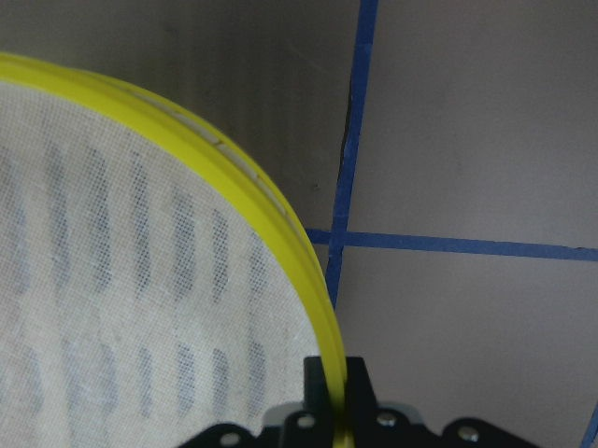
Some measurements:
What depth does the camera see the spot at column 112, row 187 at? 14.0 centimetres.
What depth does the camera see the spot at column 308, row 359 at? 15.3 centimetres.
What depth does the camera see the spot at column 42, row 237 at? 14.7 centimetres.
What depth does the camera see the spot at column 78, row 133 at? 13.2 centimetres.
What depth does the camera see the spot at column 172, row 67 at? 24.0 centimetres.
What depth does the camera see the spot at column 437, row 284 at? 29.9 centimetres.
